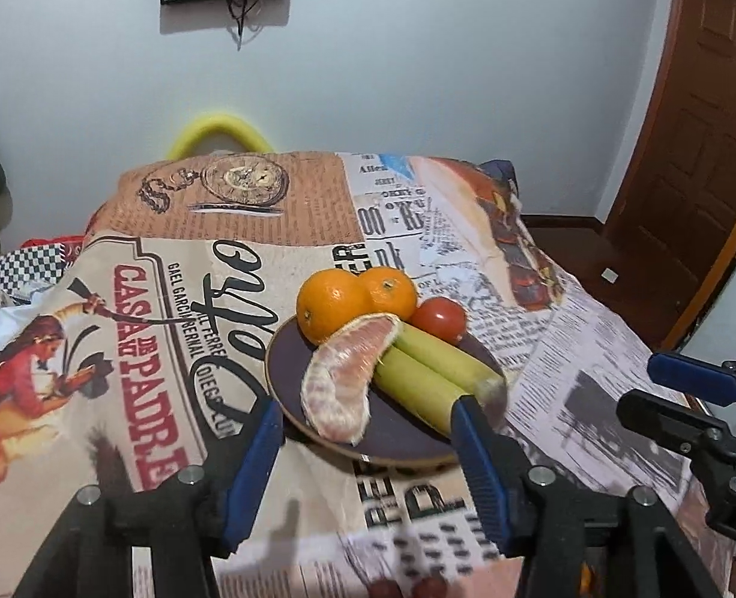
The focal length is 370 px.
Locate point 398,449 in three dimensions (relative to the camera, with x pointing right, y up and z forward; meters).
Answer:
(0.019, -0.096, 0.222)

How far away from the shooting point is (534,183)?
1.659 meters

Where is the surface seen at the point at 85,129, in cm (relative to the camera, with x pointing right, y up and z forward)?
(-94.6, 57.7, 86.8)

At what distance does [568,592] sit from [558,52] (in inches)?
70.49

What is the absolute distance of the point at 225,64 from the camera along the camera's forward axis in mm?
937

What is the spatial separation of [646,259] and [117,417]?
7.331 ft

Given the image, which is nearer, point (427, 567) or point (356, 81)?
point (427, 567)

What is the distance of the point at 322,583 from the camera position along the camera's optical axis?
16.7cm

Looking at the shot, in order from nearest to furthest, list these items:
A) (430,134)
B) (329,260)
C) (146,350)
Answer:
(146,350) → (329,260) → (430,134)

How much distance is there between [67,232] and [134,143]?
18.21 inches

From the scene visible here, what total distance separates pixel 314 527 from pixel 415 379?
0.120 metres

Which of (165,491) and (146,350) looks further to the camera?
(146,350)

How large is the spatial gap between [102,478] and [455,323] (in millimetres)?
307

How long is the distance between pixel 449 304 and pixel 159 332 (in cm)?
26.5

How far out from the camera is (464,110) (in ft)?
4.270

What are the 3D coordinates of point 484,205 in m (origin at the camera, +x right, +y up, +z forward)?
(0.183, 0.148, 0.547)

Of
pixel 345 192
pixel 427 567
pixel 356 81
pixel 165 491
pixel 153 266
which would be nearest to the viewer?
pixel 165 491

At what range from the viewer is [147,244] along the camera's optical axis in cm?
36.8

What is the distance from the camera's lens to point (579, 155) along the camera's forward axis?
1.608 meters

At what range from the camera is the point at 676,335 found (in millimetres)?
971

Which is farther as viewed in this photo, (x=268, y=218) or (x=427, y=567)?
(x=268, y=218)

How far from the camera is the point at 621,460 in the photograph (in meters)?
0.254

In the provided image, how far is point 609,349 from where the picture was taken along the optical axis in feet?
1.154
